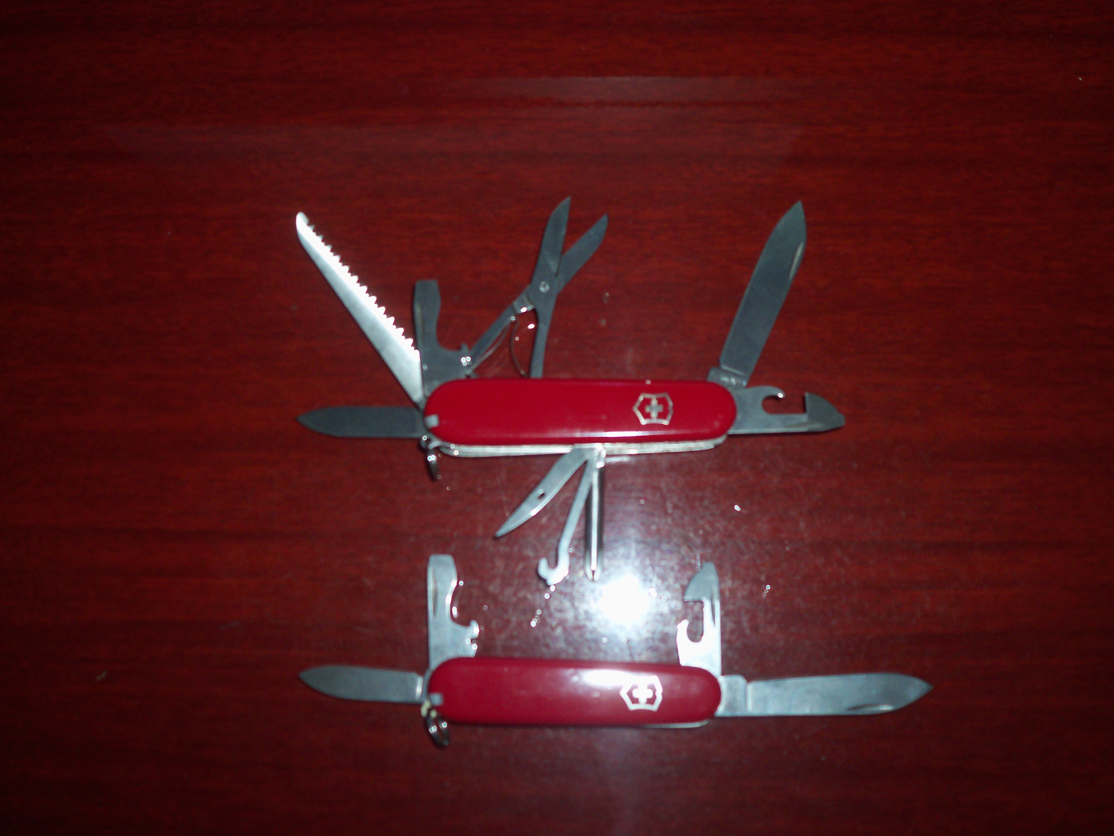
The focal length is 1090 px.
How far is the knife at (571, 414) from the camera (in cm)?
32.8
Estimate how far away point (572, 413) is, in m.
0.32
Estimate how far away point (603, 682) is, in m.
0.31
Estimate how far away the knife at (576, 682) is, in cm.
31.7
